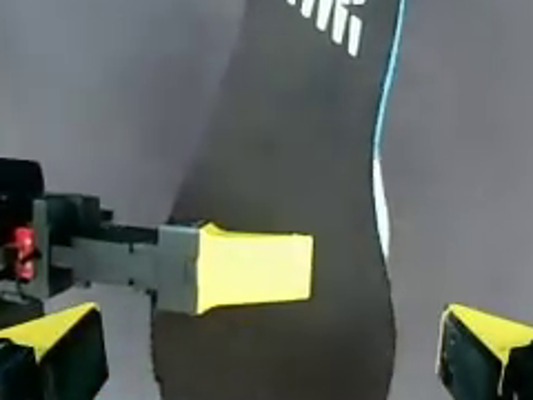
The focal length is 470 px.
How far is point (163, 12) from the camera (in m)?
0.413
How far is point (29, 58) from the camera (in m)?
0.420
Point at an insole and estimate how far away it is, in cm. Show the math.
Position in the image: (269, 390)
Opposite edges: (176, 199), (371, 205)
Size in the image = √((371 - 176)² + (205 - 199)²) = 195 px
Physical size ≈ 6.3 cm
Distance = focal length · physical size / size in the image = 470 · 6.3 / 195 = 15.2 cm
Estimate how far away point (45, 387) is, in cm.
7.2
